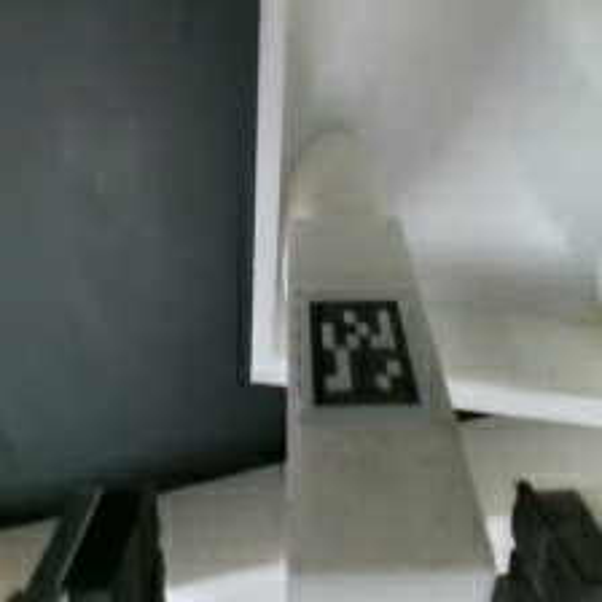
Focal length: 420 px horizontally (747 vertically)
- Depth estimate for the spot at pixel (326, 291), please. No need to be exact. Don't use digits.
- ten centimetres
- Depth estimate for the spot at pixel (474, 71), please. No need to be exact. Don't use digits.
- fourteen centimetres
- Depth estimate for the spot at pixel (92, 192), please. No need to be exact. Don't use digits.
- fifteen centimetres
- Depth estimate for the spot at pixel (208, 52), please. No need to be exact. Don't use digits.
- fourteen centimetres
